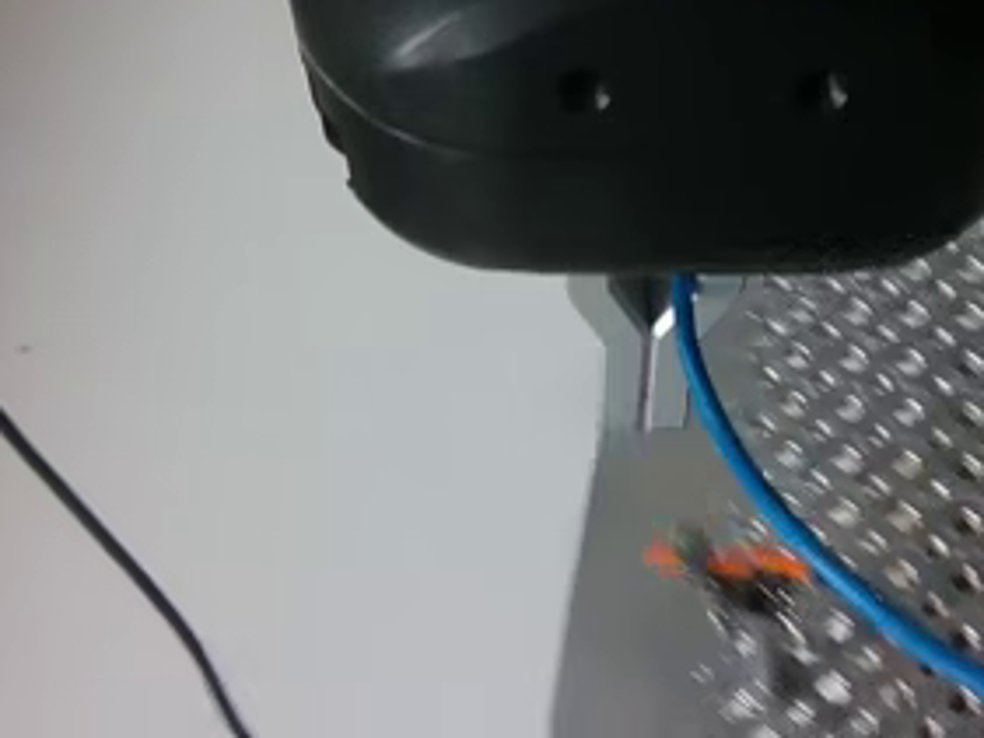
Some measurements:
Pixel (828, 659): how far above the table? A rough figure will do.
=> About 0 centimetres
